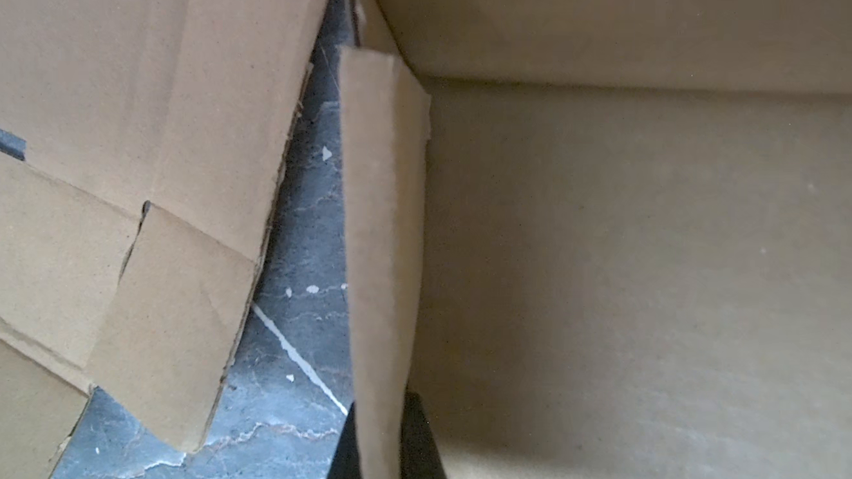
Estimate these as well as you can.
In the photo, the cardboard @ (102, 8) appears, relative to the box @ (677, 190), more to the left.
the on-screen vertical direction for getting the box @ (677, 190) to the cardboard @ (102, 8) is up
